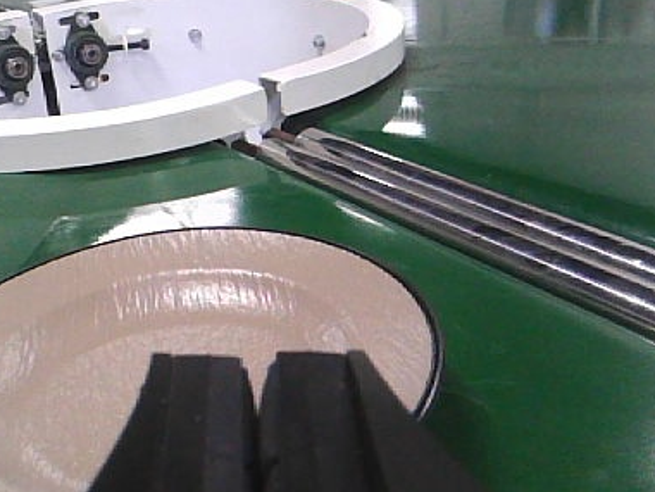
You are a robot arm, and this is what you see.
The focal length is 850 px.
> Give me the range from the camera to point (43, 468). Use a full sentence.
Point (43, 468) sits 12.8 in from the camera.
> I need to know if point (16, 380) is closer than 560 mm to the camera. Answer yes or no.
yes
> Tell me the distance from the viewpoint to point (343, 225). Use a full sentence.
From the viewpoint of this photo, point (343, 225) is 21.6 in away.
